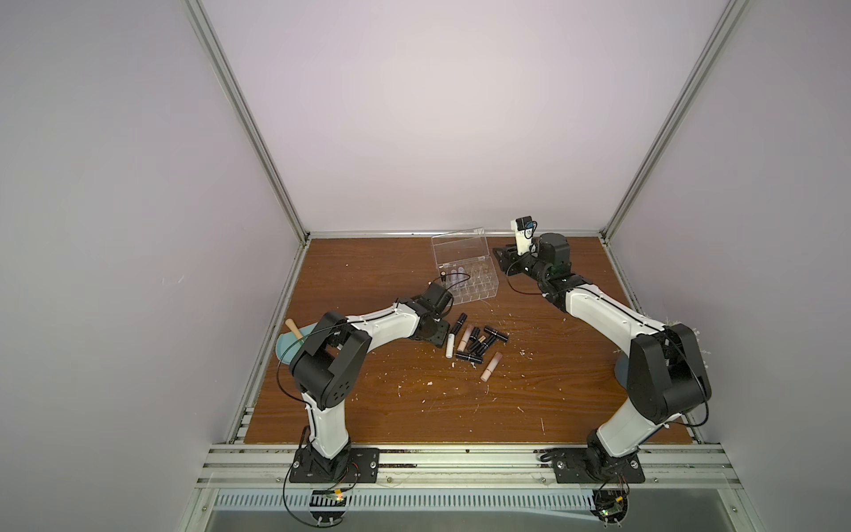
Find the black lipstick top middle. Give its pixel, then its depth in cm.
(462, 318), 98.7 cm
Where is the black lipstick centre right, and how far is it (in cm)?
(480, 351), 91.7 cm
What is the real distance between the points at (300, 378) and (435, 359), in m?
0.473
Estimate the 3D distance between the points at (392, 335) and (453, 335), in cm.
36.9
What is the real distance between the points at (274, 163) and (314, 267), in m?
0.368
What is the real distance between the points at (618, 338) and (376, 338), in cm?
40.9
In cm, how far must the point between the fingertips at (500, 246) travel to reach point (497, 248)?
3.6
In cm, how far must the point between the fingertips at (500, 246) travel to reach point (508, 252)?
10.5
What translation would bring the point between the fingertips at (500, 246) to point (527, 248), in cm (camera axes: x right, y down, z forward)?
4.8, 0.9, -9.7
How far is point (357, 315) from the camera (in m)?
0.562
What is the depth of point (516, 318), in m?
1.006
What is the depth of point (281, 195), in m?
1.100
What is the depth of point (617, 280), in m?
1.133
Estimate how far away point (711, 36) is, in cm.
76.5
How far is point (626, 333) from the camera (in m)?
0.510
